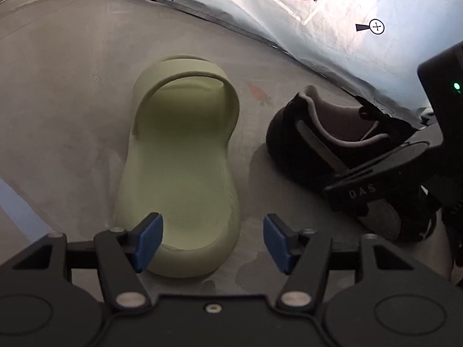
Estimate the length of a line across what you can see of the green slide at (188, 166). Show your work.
Actual size ≈ 9.1 cm
Edges: (125, 166), (228, 166)
Size in pixels = 228 - 125 = 103 px
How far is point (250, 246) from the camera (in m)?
0.238
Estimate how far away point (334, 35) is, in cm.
44.2
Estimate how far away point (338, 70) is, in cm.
47.3
